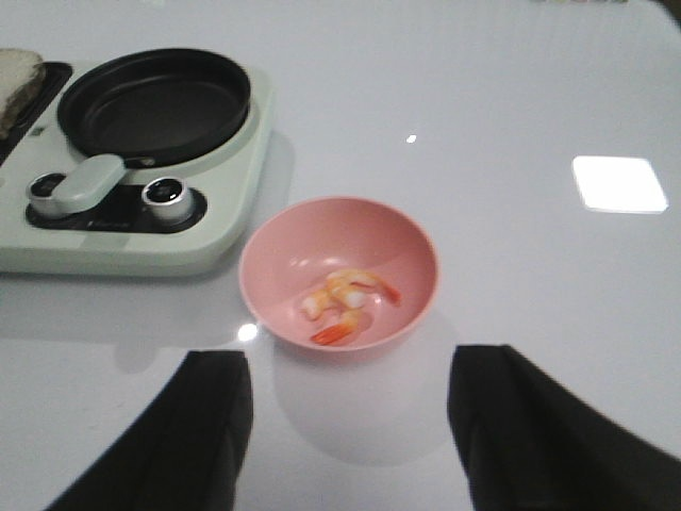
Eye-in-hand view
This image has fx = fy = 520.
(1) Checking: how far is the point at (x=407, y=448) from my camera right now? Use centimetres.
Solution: roughly 32.0 centimetres
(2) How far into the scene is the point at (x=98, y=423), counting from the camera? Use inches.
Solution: roughly 13.3 inches
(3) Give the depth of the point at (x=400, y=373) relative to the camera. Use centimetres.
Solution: roughly 35.4 centimetres
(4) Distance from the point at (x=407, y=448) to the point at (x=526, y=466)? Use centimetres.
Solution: roughly 25.9 centimetres
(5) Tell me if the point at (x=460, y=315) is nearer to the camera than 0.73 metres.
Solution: yes
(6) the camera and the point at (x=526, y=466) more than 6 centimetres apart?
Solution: yes
